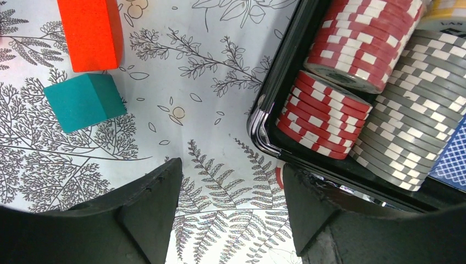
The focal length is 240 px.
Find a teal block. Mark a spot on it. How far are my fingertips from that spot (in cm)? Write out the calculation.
Where the fingertips would meet: pixel (230, 164), depth ≈ 14.9 cm
Teal block: pixel (84, 99), depth ≈ 11.9 cm
Forward = object depth - fingertip depth = 11.9 - 14.9 = -3.0 cm
Right of the fingertips ≈ -7.4 cm
Down from the fingertips ≈ -3.7 cm
Distance = √(forward² + right² + down²) = √((-3.0)² + (-7.4)² + (-3.7)²) = 8.8 cm
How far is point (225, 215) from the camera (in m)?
0.163
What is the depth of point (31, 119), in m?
0.145
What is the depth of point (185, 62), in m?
0.141
